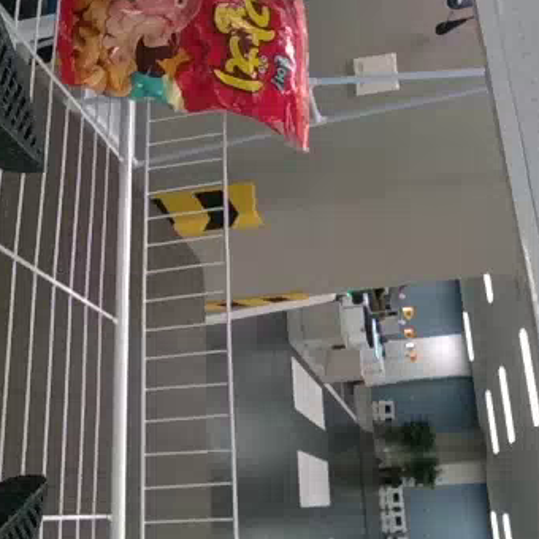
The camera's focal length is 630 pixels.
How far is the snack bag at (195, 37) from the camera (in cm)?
52.8
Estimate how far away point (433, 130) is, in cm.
167.0
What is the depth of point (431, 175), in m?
1.64
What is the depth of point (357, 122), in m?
1.73
